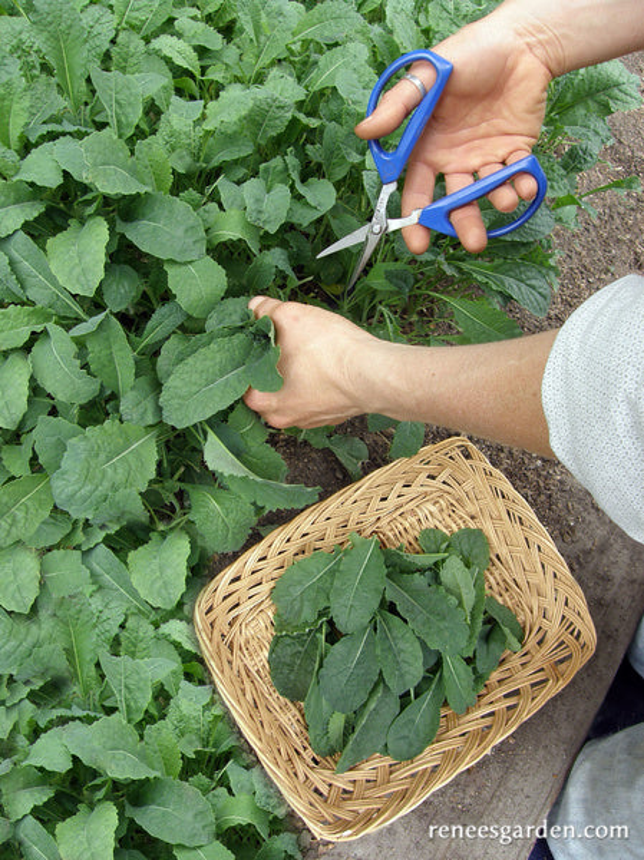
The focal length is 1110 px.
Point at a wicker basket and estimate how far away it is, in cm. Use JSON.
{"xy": [396, 522], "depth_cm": 90.9}
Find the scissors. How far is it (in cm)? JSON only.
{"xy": [400, 158], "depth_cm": 75.5}
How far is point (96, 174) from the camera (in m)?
0.739
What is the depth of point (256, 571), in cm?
84.6
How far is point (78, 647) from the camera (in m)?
0.794
